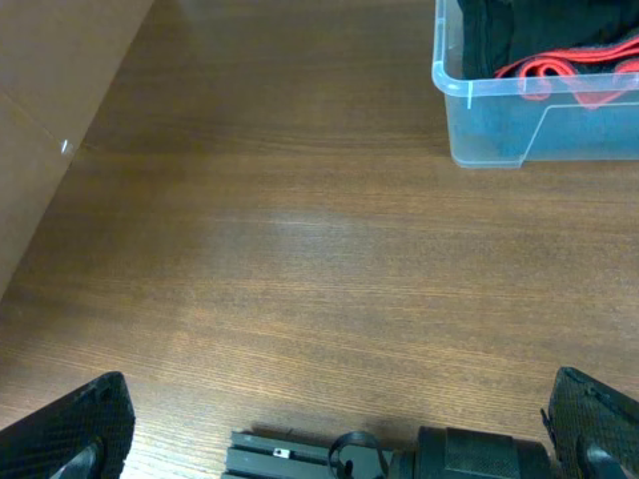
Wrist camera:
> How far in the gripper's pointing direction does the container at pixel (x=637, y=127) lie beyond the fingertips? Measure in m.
Looks like 0.322 meters.
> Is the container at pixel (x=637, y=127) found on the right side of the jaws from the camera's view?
Yes
